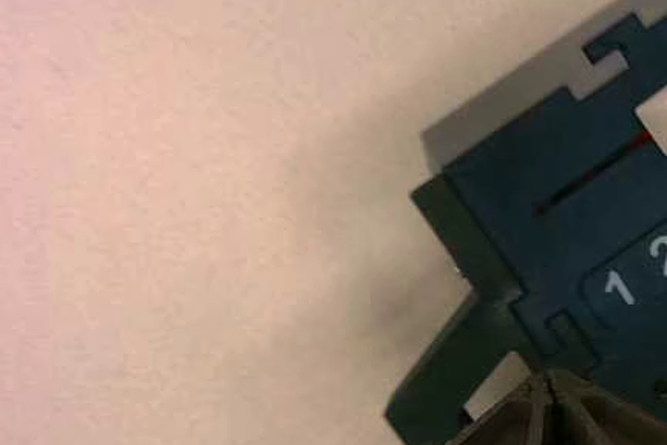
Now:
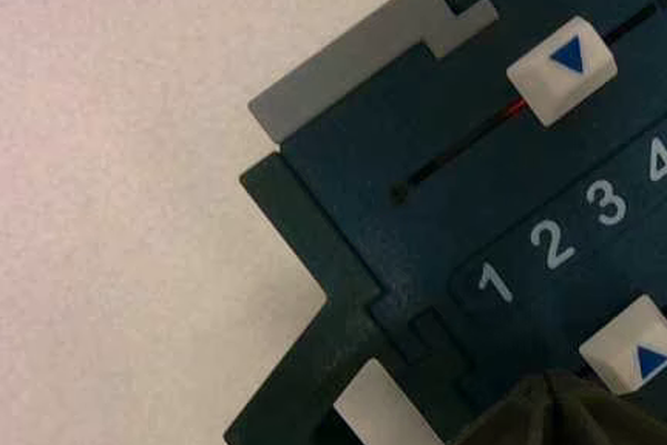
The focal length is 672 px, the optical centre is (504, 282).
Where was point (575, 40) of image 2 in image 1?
out of view
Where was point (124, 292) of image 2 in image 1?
[255, 303]
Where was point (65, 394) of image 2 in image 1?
[198, 394]
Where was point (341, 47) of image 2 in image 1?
[499, 89]
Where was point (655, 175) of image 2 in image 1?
out of view
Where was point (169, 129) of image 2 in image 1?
[303, 160]
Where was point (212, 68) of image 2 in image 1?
[343, 109]
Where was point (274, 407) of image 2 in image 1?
[428, 391]
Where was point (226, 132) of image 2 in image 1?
[352, 164]
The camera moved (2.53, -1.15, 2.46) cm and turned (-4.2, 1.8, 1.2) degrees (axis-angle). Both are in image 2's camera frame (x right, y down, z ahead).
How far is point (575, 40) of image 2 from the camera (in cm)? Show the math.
Match in image 1: out of view, so can't triangulate
Depth ≈ 12.5 cm
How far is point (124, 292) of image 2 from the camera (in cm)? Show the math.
Match in image 1: (255, 303)
Lens distortion: small
Without the rotation = (255, 303) rotated by (4.2, -1.8, -1.2) degrees = (231, 259)
Disparity in x = 231 - 124 = 107 px
Pixels from centre = 231 - 504 = -273 px
Depth = (focal length * move right - pixels from centre * move ahead) / disparity = (672 * 2.53 - (-273) * 2.46) / 107 = (1700.16 - (-671.58)) / 107 = 2371.74 / 107 = 22.2 cm
